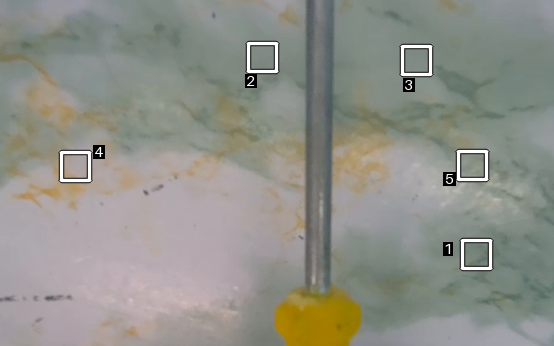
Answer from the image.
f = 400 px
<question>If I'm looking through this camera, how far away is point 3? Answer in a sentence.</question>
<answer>The z-distance from the camera to point 3 is 4.4 in.</answer>
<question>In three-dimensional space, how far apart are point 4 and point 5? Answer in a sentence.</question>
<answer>The 3D distance between point 4 and point 5 comes to 4.5 in.</answer>
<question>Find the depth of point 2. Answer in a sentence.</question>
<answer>The distance from the camera to point 2 is 4.5 in.</answer>
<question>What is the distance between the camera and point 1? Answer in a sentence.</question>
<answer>Seen from the camera, point 1 lies at a depth of 4.4 in.</answer>
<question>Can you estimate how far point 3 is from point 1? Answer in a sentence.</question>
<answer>Point 1 and point 3 are 2.1 in apart.</answer>
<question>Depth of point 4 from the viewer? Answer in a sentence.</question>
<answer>The range from the camera to point 4 is 4.8 in.</answer>
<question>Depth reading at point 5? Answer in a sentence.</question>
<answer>Point 5 appears at a camera distance of 4.3 in.</answer>
